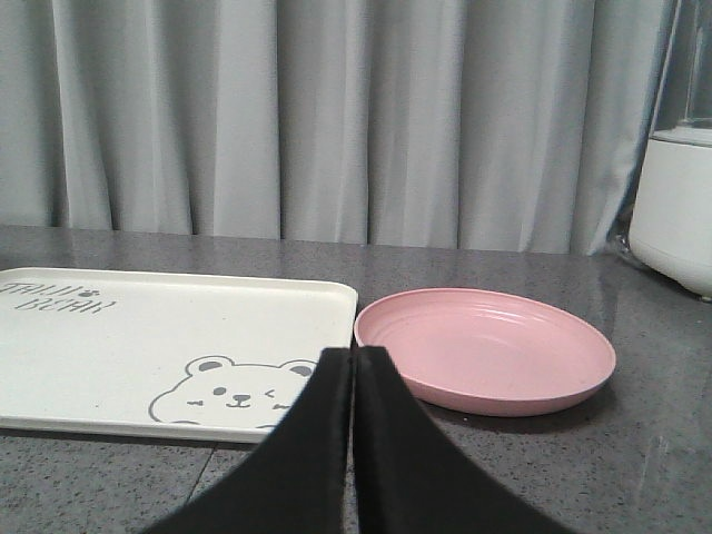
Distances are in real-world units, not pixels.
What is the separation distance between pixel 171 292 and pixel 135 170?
1.056ft

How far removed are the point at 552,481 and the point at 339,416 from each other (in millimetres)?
280

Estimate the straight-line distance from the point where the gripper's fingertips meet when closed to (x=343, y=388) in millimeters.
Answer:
25

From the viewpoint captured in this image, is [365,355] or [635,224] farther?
[635,224]

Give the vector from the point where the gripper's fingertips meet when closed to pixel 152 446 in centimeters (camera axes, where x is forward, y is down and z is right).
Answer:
(21.5, 8.8, -12.1)

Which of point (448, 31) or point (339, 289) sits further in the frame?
point (448, 31)

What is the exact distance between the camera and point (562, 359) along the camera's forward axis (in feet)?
1.44

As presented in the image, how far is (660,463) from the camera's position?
13.34 inches

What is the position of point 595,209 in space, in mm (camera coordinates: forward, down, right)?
(776, -59, 338)

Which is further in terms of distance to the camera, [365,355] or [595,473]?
[595,473]

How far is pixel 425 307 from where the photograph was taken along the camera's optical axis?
20.56 inches

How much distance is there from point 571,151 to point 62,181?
73.6 centimetres

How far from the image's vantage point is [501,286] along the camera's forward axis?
64.4 centimetres

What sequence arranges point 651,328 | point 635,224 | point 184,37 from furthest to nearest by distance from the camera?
point 184,37 > point 635,224 > point 651,328

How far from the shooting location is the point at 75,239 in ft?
2.55

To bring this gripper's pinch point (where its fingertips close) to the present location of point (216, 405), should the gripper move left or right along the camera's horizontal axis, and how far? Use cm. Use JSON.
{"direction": "left", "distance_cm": 9.3}

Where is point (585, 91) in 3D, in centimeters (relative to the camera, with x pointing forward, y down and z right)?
(73.1, -21.1, 30.5)

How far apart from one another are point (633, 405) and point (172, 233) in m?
0.65

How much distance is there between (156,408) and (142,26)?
0.57m

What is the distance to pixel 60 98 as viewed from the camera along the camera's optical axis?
77.3 centimetres

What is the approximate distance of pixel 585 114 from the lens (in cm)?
74.7

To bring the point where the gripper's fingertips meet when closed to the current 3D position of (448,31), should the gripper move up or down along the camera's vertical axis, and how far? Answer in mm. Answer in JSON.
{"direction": "up", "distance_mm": 312}

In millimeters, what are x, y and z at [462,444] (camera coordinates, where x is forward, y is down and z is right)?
(349, 121, 68)

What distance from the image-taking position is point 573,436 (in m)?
0.36

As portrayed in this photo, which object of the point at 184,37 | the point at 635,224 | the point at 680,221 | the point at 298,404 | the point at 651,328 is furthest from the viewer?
the point at 184,37

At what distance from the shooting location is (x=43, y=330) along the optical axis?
1.567 feet

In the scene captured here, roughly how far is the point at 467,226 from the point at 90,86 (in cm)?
56.8
